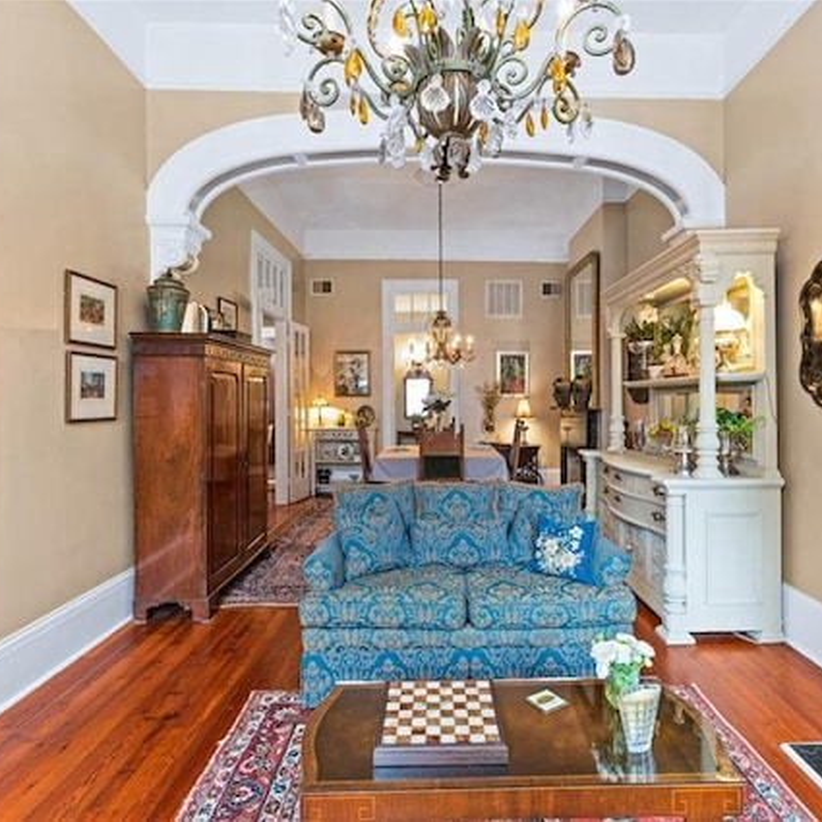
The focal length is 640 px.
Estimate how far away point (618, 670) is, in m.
1.89
